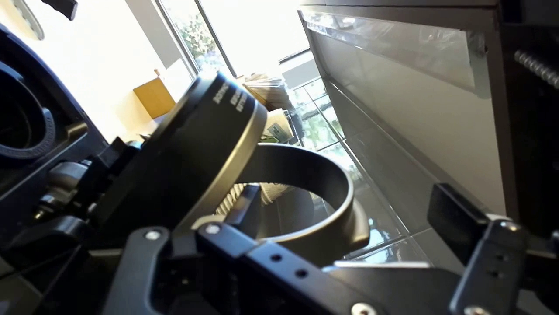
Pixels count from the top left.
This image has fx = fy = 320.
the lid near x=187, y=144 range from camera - 14cm
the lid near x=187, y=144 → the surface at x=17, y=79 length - 12cm
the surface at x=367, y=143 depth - 83cm
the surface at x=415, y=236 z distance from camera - 52cm
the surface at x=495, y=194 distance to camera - 46cm
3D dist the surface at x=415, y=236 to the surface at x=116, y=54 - 98cm
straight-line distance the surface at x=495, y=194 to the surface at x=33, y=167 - 52cm
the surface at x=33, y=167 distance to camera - 17cm
